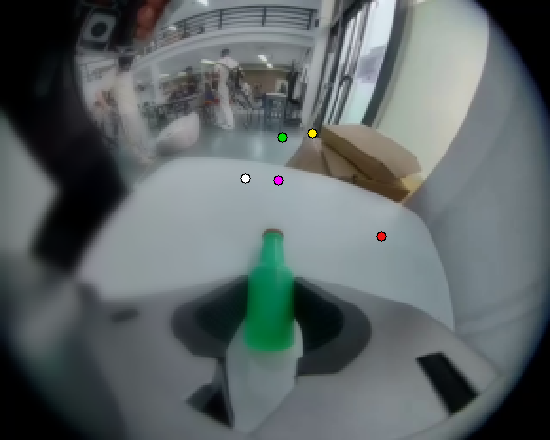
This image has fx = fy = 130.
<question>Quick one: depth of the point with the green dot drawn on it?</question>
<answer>The point with the green dot drawn on it sits about 91 in away.</answer>
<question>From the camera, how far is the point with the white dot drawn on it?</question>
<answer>Estimated at 9 in.</answer>
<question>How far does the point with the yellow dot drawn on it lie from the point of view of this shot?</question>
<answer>It's roughly 98 in from the lens.</answer>
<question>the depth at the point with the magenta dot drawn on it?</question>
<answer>I'd say 9 in.</answer>
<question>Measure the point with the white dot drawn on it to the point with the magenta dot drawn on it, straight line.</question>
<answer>They're about 2 in apart.</answer>
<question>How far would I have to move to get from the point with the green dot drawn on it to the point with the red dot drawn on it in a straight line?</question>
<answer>103 in</answer>
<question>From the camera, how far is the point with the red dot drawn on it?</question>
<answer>Roughly 7 in from the viewpoint.</answer>
